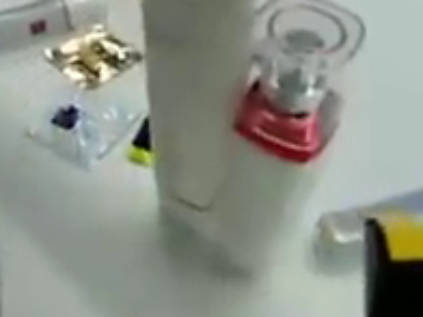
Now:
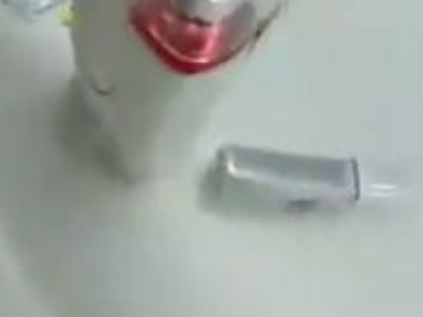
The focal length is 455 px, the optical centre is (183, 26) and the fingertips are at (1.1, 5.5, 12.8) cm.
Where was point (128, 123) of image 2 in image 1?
[240, 225]
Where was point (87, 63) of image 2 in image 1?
[176, 188]
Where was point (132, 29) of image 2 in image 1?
[239, 138]
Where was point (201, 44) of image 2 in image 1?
[304, 134]
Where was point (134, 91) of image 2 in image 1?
[245, 194]
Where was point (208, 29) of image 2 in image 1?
[307, 119]
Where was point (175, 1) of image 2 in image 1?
[277, 102]
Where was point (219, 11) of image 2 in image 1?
[315, 102]
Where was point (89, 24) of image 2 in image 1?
[176, 150]
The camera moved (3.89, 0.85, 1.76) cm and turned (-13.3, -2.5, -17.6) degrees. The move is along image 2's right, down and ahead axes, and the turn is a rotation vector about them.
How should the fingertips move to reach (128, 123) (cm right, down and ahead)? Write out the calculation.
Match in image 1: (240, 225)
Lens distortion: large, but it mostly cancels out here
Corrected for the turn = (240, 225) rotated by (13.3, 2.5, 17.6) degrees = (212, 121)
Parallax in x = 212 - 128 = 84 px
Pixels from centre = 212 - 183 = 29 px
Depth = (focal length · move right - pixels from centre · move ahead) / parallax = (455 · 3.89 - 29 · 1.76) / 84 = (1769.95 - 51.04) / 84 = 1718.91 / 84 = 20.5 cm
Right of the camera = (x - centre x) · depth / focal length = (128 - 183) · 20.5 / 455 = -2.5 cm
Down from the camera = (y - centre y) · depth / focal length = (123 - 26) · 20.5 / 455 = 4.4 cm
Offset = (right, down, depth) - fingertips = (-2.5, 4.4, 20.5) - (1.1, 5.5, 12.8) = (-3.6, -1.1, 7.7) cm
Between the fingers? no
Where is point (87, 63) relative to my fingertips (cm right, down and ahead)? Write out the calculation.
Match in image 1: (176, 188)
Lens distortion: small
Corrected for the turn = (176, 188) rotated by (13.3, 2.5, 17.6) degrees = (165, 71)
Parallax in x = 165 - 87 = 78 px
Pixels from centre = 165 - 183 = -18 px
Depth = (focal length · move right - pixels from centre · move ahead) / parallax = (455 · 3.89 - (-18) · 1.76) / 78 = (1769.95 - (-31.68)) / 78 = 1801.63 / 78 = 23.1 cm
Right of the camera = (x - centre x) · depth / focal length = (87 - 183) · 23.1 / 455 = -4.9 cm
Down from the camera = (y - centre y) · depth / focal length = (63 - 26) · 23.1 / 455 = 1.9 cm
Offset = (right, down, depth) - fingertips = (-4.9, 1.9, 23.1) - (1.1, 5.5, 12.8) = (-6.0, -3.6, 10.3) cm
Between the fingers? no
